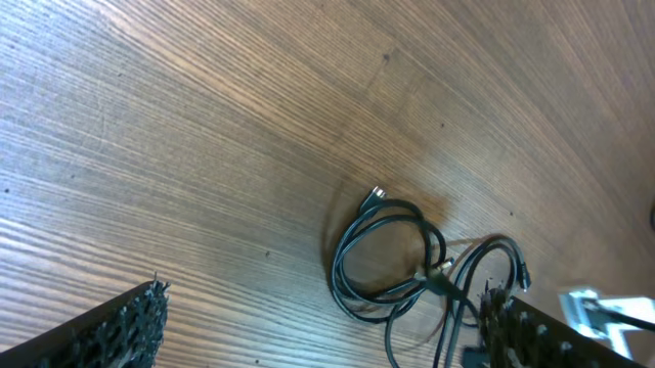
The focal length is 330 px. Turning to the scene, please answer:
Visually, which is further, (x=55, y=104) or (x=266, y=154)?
(x=266, y=154)

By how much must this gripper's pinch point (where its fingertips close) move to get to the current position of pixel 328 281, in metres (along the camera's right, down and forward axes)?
(0.001, 0.053, 0.203)

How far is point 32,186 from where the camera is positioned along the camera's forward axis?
0.622ft

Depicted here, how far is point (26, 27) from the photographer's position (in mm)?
168

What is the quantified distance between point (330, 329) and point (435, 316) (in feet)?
0.440

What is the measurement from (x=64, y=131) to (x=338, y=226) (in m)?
0.197

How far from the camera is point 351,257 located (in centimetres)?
30.0

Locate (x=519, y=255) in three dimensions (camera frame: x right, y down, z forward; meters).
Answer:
(0.234, 0.086, 0.404)

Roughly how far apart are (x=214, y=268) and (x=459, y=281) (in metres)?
0.267

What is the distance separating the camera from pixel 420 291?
1.123 feet

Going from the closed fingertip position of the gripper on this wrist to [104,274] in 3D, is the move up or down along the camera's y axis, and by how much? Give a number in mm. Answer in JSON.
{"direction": "down", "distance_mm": 26}

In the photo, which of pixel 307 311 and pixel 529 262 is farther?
pixel 529 262

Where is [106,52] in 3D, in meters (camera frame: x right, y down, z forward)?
(-0.124, -0.074, 0.184)

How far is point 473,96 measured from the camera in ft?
0.973

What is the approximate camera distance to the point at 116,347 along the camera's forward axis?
0.074 m

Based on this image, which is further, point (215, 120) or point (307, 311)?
point (307, 311)

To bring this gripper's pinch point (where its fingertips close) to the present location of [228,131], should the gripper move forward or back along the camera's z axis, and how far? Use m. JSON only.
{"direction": "forward", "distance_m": 0.128}

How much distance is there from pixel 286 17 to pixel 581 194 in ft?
1.385

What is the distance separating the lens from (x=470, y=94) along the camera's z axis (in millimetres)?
295

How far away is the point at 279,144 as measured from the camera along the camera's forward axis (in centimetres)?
24.0

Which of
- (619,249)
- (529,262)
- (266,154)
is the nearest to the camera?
(266,154)

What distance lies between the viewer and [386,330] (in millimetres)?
348

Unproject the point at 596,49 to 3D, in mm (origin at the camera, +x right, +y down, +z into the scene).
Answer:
(279, -141, 342)

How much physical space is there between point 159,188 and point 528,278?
0.437 m

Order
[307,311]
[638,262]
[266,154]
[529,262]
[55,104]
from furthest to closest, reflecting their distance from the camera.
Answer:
[638,262]
[529,262]
[307,311]
[266,154]
[55,104]

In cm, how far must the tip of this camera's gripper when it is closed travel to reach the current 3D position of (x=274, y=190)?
16.2

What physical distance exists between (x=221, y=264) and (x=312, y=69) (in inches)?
6.27
